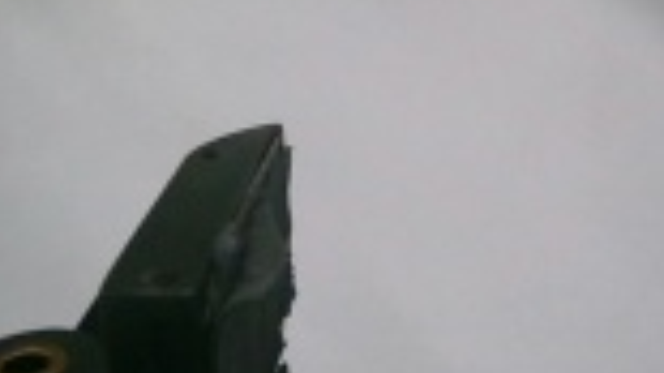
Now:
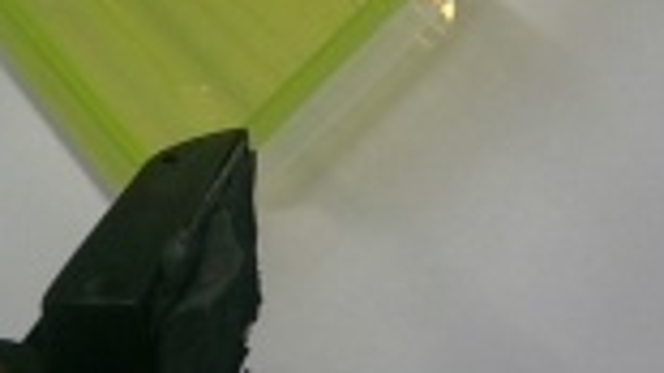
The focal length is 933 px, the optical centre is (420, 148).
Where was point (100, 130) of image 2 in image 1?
hidden
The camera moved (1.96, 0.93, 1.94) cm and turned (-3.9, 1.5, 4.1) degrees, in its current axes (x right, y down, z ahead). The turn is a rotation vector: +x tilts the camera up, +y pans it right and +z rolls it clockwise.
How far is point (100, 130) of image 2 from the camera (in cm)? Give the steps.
Match in image 1: hidden, so can't triangulate
Estimated depth ≈ 21.8 cm
